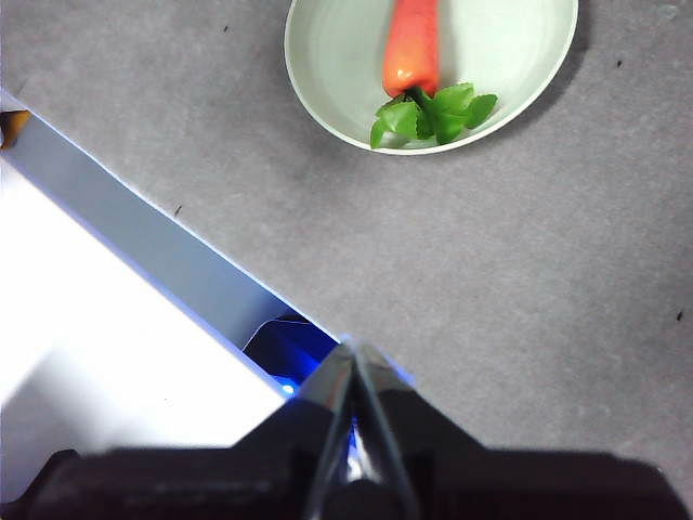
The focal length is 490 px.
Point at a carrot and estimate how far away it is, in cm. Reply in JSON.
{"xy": [409, 64], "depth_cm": 31.5}
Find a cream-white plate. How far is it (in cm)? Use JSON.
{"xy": [504, 46], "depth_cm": 34.2}
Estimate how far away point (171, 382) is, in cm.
35.7
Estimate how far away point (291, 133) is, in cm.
37.4
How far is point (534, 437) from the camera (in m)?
0.290
